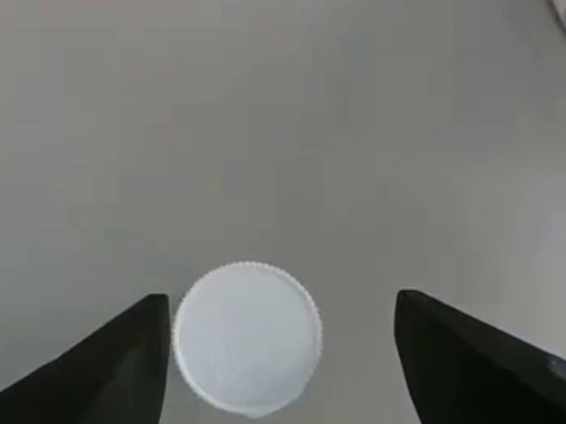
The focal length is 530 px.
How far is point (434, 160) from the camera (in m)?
0.160
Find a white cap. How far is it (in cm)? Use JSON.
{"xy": [247, 339], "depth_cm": 8.1}
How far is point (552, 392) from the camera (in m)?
0.064
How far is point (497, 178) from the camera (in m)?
0.161
